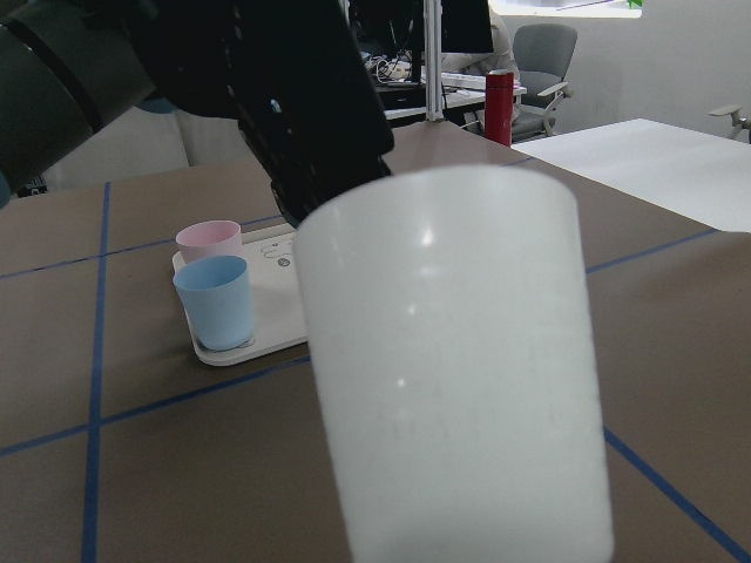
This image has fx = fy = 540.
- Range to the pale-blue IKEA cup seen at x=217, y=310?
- 0.562 m.
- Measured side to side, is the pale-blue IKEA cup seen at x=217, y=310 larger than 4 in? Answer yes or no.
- No.
